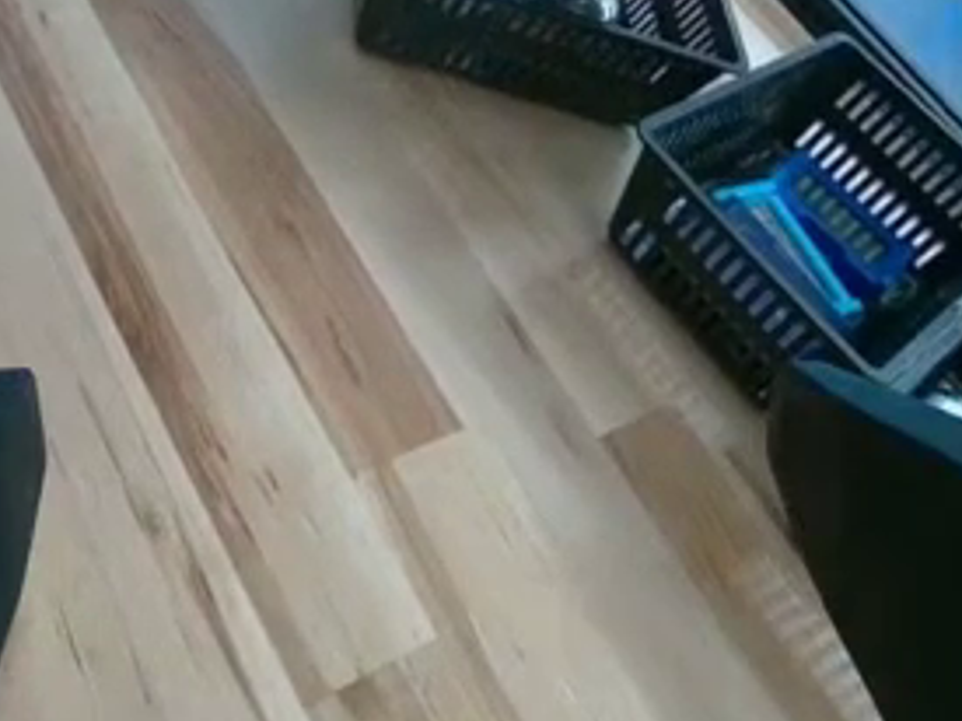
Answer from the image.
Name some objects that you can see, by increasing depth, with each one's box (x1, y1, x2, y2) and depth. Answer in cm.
- blue plastic object: [714, 178, 864, 329], 43.6 cm
- blue plastic object: [773, 150, 913, 301], 44.9 cm

